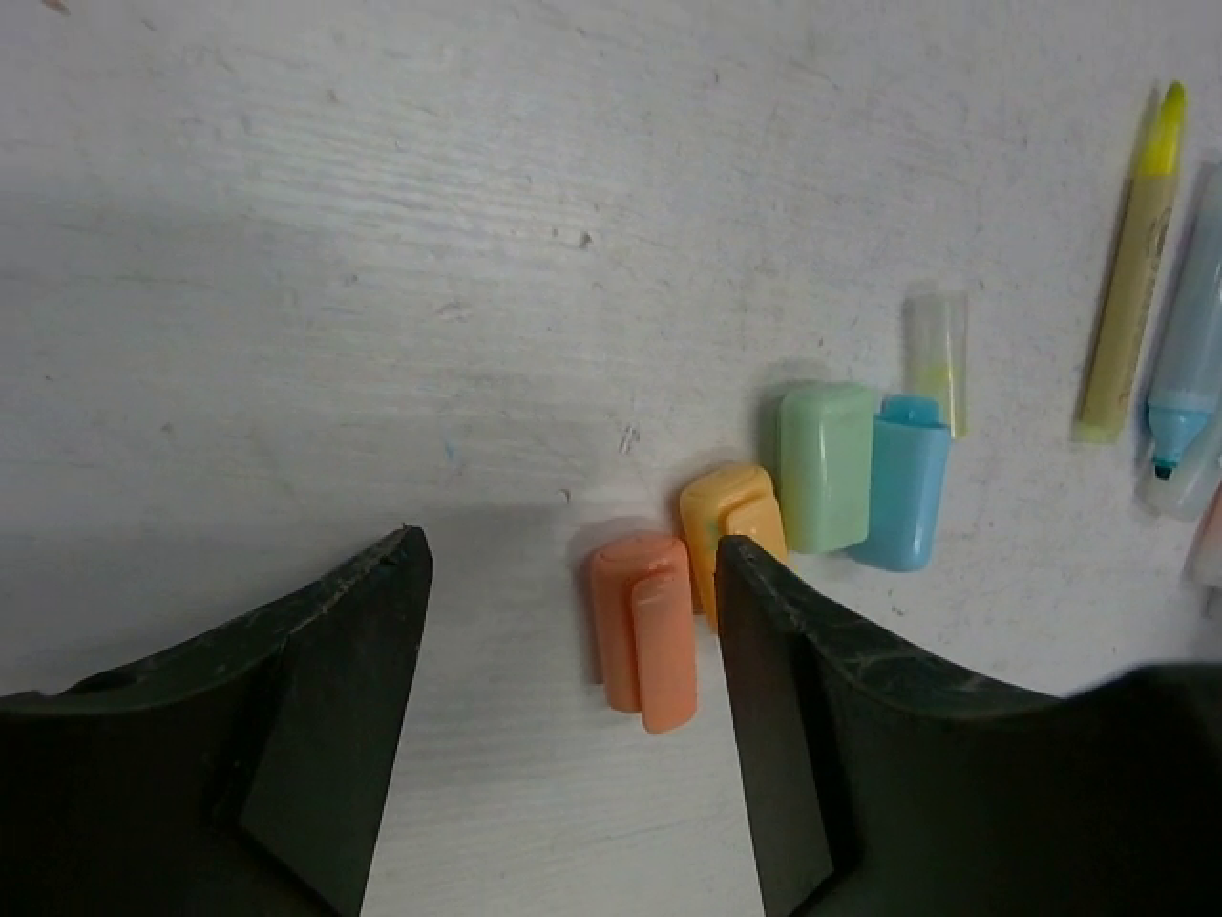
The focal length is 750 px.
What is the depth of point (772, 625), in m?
0.101
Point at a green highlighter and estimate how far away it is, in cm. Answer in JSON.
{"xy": [825, 425], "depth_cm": 17.5}
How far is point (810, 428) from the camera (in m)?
0.174
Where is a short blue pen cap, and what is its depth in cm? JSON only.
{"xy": [909, 430], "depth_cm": 18.6}
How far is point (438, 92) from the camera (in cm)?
13.9
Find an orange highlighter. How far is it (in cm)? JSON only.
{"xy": [732, 501], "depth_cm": 17.3}
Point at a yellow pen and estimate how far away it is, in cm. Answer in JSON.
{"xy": [1156, 176], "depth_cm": 21.7}
